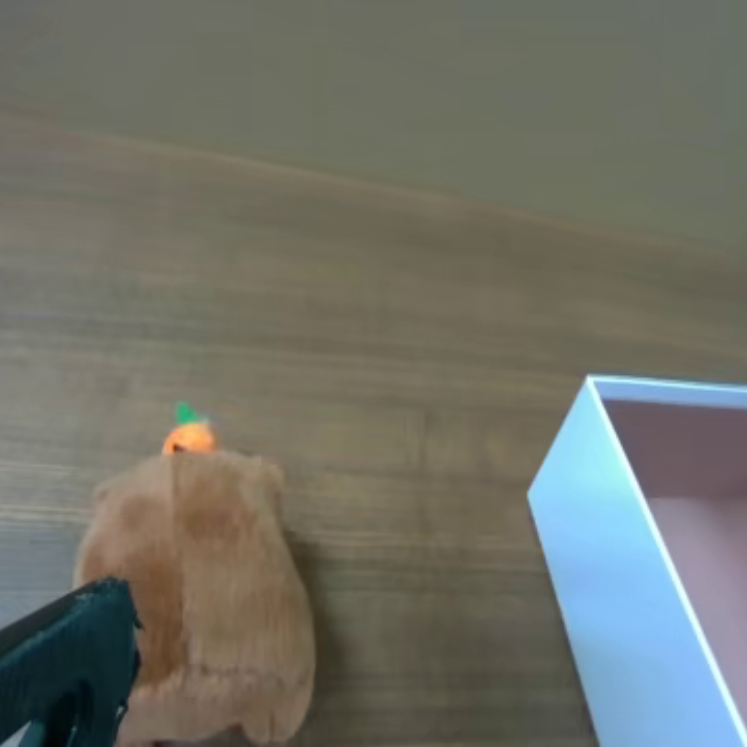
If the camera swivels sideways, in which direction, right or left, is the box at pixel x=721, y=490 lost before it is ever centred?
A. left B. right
A
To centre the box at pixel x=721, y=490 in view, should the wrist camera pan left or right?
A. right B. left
A
